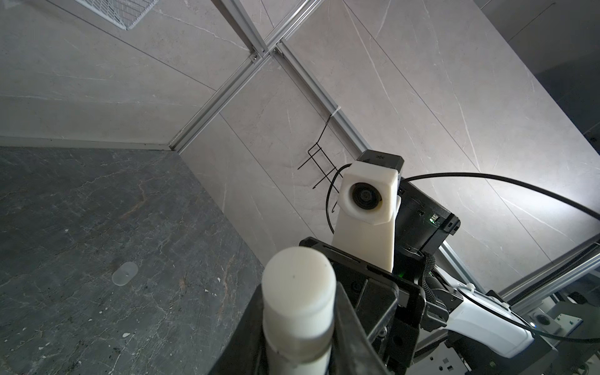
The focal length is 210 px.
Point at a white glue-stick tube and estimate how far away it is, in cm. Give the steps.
Position in the image: (298, 275)
Edge pixels: (263, 310), (333, 310)
Apparent size = 333 − 263 = 70 px
Real size ≈ 2.1 cm
Distance = focal length × real size / apparent size = 210 × 2.1 / 70 = 6.3 cm
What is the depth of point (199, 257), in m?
0.500
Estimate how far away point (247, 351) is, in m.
0.064
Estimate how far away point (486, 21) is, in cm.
57.7
